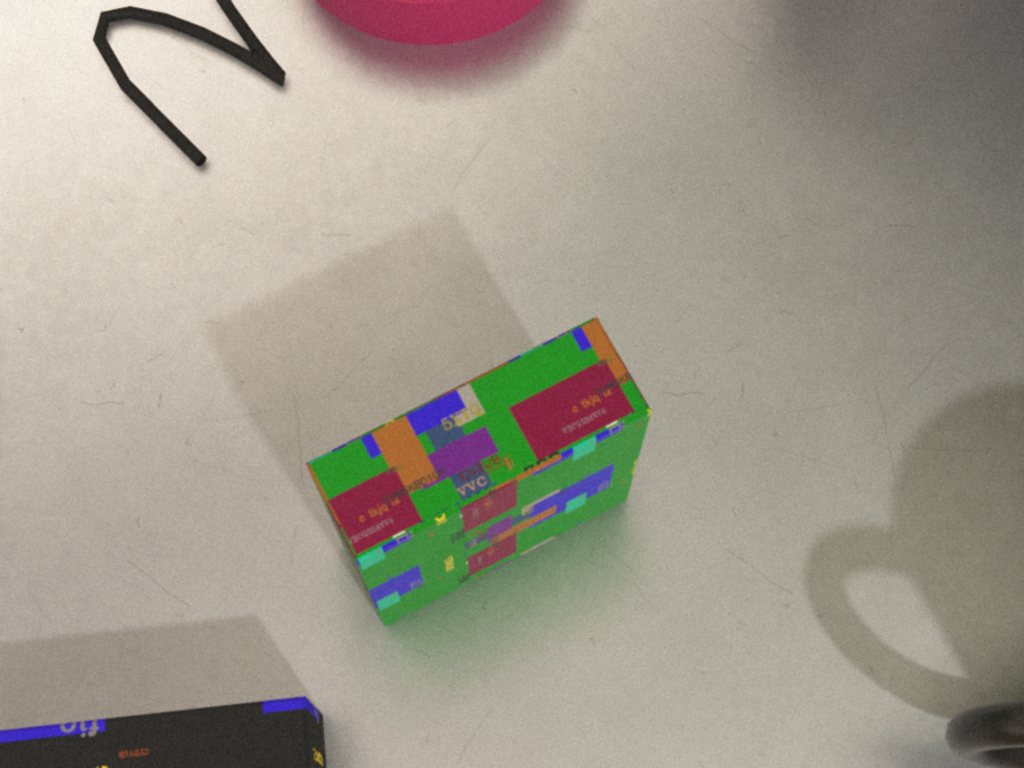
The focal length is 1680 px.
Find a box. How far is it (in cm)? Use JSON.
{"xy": [485, 470], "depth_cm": 37.3}
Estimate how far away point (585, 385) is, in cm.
37.9
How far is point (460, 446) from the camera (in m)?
0.374
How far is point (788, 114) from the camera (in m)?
0.495
